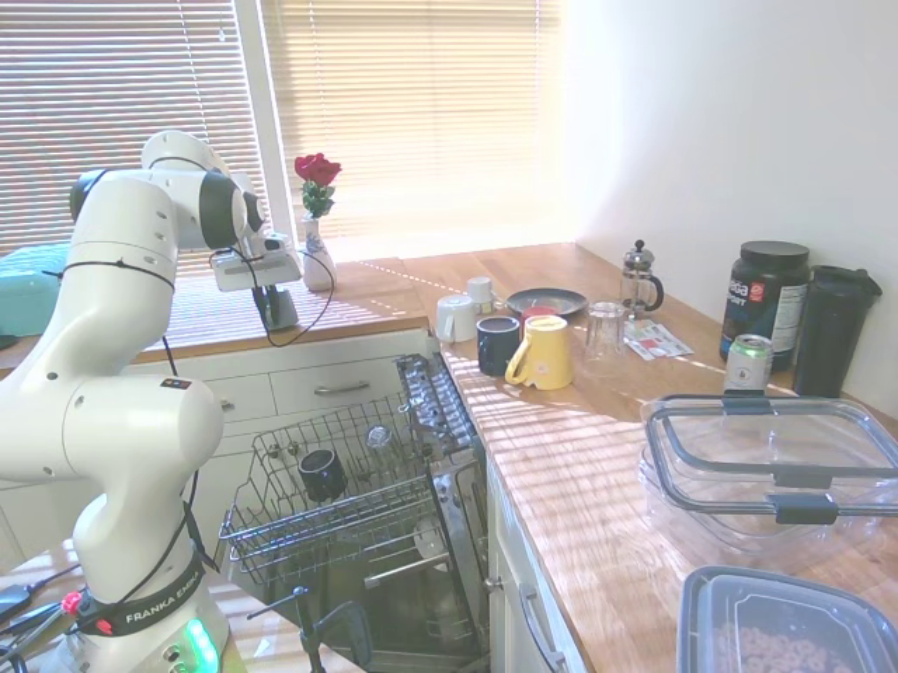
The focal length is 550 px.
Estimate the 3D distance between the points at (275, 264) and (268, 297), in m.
0.087
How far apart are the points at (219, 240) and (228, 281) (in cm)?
55.3
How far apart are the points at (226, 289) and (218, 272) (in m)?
0.042
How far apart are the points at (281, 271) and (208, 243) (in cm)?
51.0
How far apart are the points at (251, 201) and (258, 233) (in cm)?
11.0
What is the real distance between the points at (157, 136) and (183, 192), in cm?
13.3
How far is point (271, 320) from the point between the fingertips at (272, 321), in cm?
0.6
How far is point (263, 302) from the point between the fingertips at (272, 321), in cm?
5.6
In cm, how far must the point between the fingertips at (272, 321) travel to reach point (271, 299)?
6.2
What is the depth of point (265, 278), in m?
1.266
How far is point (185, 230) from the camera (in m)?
0.731
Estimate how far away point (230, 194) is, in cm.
74.2
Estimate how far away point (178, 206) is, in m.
0.716
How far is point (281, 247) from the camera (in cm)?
122.5
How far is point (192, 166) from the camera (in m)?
0.783
